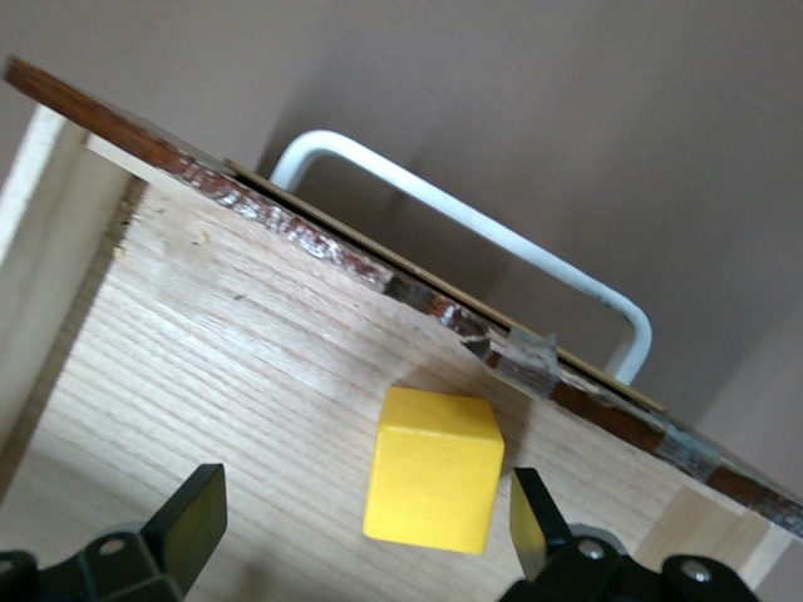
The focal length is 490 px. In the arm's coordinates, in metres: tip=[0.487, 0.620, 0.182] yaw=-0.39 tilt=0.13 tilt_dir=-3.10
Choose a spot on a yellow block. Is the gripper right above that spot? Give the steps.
Yellow block: at (439, 450)
Spot straight below the gripper: (383, 447)
Offset right in the image ~ 0.022 m
Offset up in the image ~ -0.002 m
Image right, in the arm's axes = (cos(yaw), sin(yaw)) = (cos(-0.39), sin(-0.39)) = (0.925, -0.380)
Image up, in the arm's axes = (-sin(yaw), cos(yaw)) = (0.380, 0.925)
Move = offset right * image right + offset up * image up = 0.022 * (0.925, -0.380) + (-0.002) * (0.380, 0.925) = (0.020, -0.010) m
New position = tip + move = (0.487, 0.620) + (0.020, -0.010) = (0.507, 0.610) m
Length of the move = sqrt(0.020**2 + (-0.010)**2) = 0.022 m
Lined up (within 0.02 m)? 0.022 >= 0.02, so no
